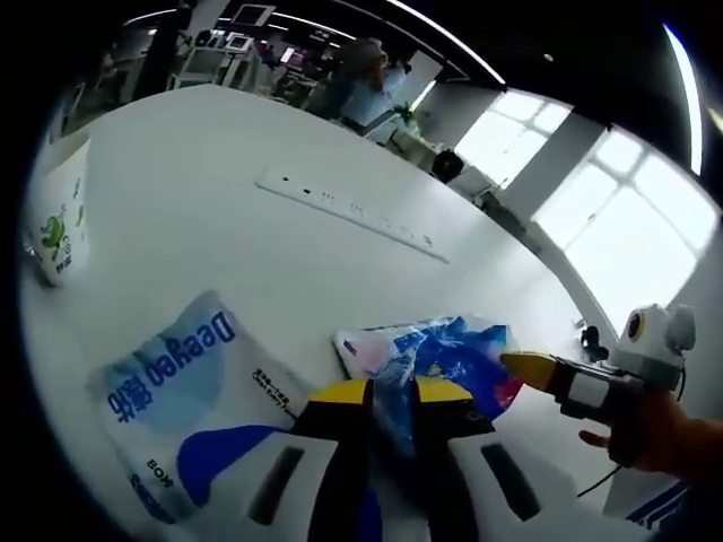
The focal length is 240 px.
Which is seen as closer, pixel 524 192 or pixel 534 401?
pixel 534 401

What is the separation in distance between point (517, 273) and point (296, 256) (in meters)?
0.623

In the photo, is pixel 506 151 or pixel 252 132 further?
pixel 506 151

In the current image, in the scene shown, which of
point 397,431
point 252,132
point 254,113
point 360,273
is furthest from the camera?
point 254,113

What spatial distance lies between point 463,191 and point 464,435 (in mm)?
2535

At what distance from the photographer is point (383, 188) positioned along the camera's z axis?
1.423 feet

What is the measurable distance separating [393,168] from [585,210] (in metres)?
2.399

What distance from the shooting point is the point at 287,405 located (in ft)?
0.330

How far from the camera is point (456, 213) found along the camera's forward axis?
636 millimetres

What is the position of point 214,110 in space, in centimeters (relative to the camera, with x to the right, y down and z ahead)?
(-35.9, -35.2, 30.8)

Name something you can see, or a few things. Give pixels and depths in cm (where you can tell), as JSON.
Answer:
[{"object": "blue packet", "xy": [434, 360], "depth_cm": 14.7}, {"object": "white table", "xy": [227, 192], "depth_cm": 19.1}, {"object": "white pouch", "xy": [181, 391]}]

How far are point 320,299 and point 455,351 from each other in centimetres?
10.8

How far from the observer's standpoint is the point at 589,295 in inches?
62.13

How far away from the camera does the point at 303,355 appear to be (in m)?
0.138

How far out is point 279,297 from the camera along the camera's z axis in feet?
0.513

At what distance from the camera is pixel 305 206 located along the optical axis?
251mm

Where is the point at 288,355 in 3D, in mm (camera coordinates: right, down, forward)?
(-59, 47, 132)

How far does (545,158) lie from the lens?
7.325 ft
